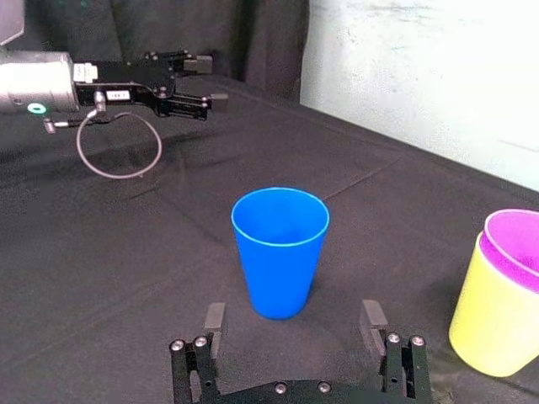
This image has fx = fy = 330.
What's the span of the blue cup seen at (281, 223) along its longest direction? Measure in millimetres. 91
I'm curious how wide the blue cup seen at (281, 223) is. Measure in millimetres. 56
Distance from camera: which is greater, the purple cup seen at (509, 236) or the blue cup seen at (281, 223)? blue cup
